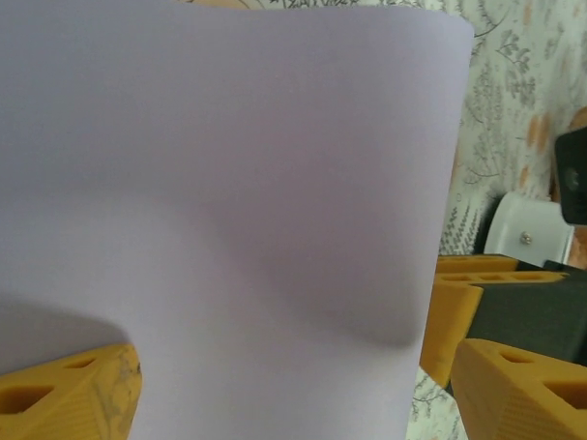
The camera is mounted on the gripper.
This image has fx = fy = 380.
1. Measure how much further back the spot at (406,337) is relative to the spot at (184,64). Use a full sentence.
Measured from the camera, the spot at (406,337) sits behind the spot at (184,64) by 3.7 cm.
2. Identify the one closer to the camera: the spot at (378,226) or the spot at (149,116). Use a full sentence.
In the depth comparison of the spot at (378,226) and the spot at (149,116), the closer one is the spot at (149,116).
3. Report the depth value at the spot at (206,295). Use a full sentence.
Along the camera's viewing axis, the spot at (206,295) is 10.2 cm out.
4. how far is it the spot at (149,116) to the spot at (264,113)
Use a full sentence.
Measured point to point, the spot at (149,116) and the spot at (264,113) are 3.3 cm apart.
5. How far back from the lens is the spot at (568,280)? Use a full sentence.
The spot at (568,280) has a depth from the camera of 12.6 cm.
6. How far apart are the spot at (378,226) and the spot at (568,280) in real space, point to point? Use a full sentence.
The actual distance between the spot at (378,226) and the spot at (568,280) is close to 6.8 cm.
